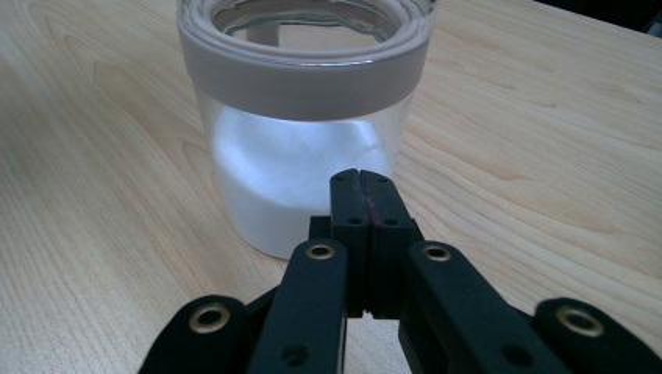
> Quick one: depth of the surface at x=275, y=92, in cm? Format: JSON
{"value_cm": 8.6}
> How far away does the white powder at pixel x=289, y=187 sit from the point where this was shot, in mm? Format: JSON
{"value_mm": 119}
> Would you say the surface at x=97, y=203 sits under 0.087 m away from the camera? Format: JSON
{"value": false}
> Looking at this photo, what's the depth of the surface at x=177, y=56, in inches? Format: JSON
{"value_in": 10.5}
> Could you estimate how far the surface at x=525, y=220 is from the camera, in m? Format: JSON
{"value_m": 0.172}
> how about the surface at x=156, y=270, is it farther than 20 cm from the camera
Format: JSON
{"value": false}
